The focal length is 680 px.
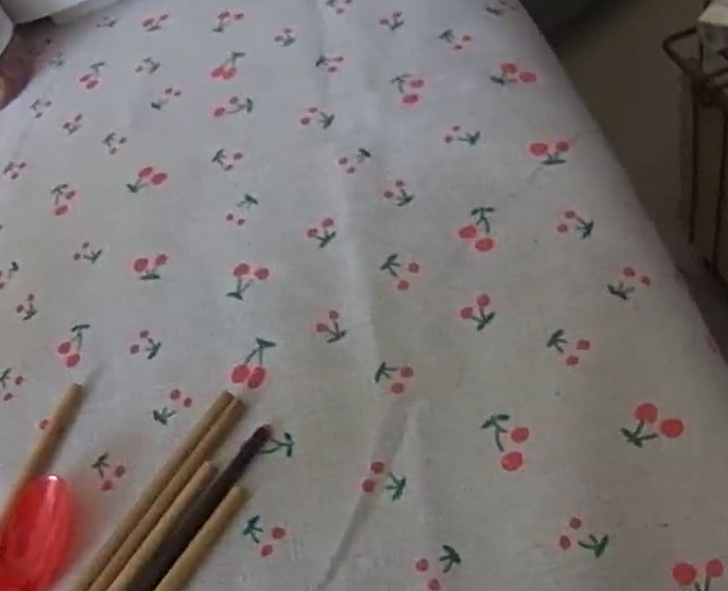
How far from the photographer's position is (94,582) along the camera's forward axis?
0.747 ft

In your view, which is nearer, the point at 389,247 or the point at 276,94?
the point at 389,247

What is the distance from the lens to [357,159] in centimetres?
30.0

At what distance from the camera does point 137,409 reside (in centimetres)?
26.3

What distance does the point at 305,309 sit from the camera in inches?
10.59

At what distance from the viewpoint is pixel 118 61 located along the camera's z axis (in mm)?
373

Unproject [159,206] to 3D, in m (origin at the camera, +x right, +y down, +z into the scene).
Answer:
(-0.081, -0.036, 0.313)

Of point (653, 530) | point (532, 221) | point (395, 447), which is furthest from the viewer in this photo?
point (532, 221)

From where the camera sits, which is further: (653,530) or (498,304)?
(498,304)

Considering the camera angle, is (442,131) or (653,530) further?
(442,131)

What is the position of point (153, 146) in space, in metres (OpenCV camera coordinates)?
(-0.089, -0.065, 0.333)

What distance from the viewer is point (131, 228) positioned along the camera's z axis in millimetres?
310

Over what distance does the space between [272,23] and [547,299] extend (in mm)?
197

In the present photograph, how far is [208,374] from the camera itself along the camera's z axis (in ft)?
0.866

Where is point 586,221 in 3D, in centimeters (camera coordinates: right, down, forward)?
(7.3, -2.5, 25.9)

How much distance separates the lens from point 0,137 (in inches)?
14.49

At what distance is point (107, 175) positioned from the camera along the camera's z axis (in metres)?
0.331

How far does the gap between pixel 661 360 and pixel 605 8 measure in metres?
0.621

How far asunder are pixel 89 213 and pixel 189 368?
0.097m

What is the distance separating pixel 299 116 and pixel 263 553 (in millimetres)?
176

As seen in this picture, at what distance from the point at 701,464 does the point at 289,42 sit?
24.8 cm

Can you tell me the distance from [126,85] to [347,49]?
0.351ft

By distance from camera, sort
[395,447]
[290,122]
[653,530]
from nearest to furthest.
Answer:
[653,530]
[395,447]
[290,122]
